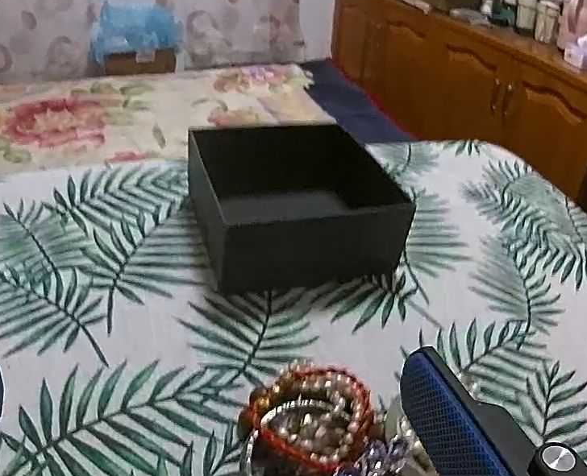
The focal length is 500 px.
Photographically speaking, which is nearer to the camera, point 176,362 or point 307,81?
point 176,362

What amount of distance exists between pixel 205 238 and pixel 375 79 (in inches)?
76.40

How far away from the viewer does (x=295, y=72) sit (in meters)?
1.550

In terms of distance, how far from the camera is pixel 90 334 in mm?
264

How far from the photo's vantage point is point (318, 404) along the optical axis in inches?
8.82

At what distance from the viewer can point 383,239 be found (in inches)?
12.60

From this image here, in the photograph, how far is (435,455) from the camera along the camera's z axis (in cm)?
9.9

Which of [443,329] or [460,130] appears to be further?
[460,130]

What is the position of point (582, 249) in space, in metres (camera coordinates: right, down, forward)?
(0.270, 0.013, 0.405)

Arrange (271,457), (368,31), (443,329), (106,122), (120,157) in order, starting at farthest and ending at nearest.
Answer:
(368,31), (106,122), (120,157), (443,329), (271,457)

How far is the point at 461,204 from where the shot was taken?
1.428ft

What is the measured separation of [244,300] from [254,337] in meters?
0.030

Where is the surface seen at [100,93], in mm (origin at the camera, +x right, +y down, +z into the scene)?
(-528, -403, 1263)

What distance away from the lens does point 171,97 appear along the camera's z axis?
1293 millimetres

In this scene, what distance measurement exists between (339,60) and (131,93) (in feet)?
4.419

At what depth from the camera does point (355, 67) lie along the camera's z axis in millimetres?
2232

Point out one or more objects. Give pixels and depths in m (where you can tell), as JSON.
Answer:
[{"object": "open black square box", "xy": [297, 217]}, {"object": "palm-leaf printed cloth", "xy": [83, 313], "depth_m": 0.275}]

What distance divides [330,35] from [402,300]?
2.275m
